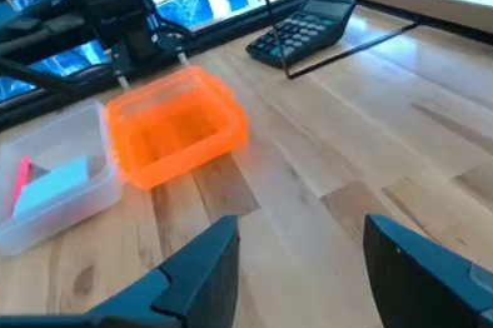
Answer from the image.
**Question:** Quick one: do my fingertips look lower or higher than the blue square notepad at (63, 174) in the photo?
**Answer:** lower

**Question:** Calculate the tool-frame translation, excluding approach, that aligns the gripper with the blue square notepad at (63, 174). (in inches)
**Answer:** left: 8.8 in; down: 4.1 in

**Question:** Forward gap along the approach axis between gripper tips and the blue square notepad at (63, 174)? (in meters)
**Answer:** 0.292 m

